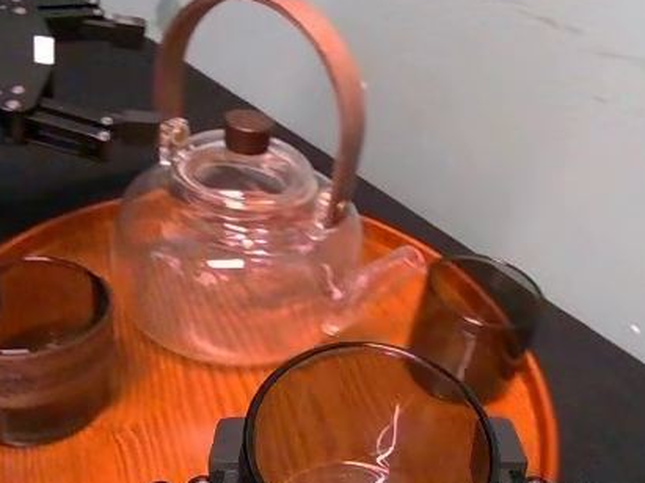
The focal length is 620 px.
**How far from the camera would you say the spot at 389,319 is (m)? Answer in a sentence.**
Relative to the camera, the spot at 389,319 sits at a depth of 0.39 m.

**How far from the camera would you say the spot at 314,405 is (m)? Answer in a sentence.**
Relative to the camera, the spot at 314,405 sits at a depth of 0.19 m.

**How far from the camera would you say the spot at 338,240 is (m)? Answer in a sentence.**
Relative to the camera, the spot at 338,240 sits at a depth of 0.33 m.

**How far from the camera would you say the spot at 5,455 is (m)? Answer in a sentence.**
Relative to the camera, the spot at 5,455 sits at a depth of 0.27 m.

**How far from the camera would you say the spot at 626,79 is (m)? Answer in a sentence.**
Relative to the camera, the spot at 626,79 sits at a depth of 0.38 m.

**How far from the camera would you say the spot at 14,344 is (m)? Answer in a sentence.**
Relative to the camera, the spot at 14,344 sits at a depth of 0.31 m.

